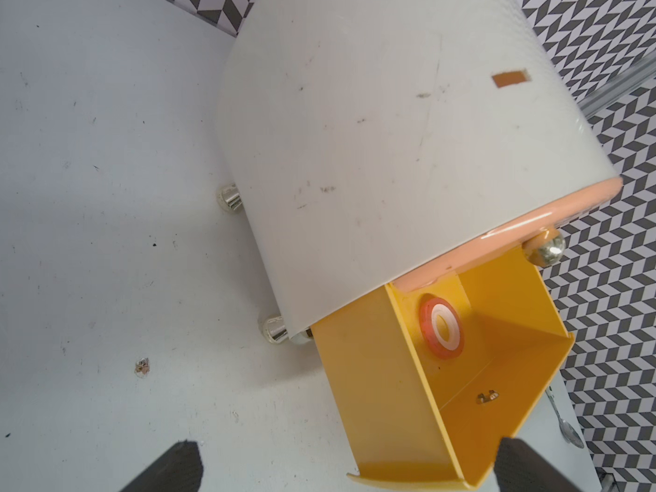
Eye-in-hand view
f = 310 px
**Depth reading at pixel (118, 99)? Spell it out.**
Two hundred eighty-six millimetres

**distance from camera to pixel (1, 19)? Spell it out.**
Two hundred fifty-two millimetres

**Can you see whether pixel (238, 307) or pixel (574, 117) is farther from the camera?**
Pixel (238, 307)

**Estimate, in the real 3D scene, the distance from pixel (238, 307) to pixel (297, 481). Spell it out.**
One hundred forty-six millimetres

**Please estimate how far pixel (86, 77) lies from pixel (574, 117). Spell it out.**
Three hundred fifty-nine millimetres

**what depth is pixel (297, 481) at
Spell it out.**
Two hundred fifty-three millimetres

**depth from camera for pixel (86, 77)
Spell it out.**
Two hundred seventy-six millimetres

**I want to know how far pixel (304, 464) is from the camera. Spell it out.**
Two hundred sixty-two millimetres

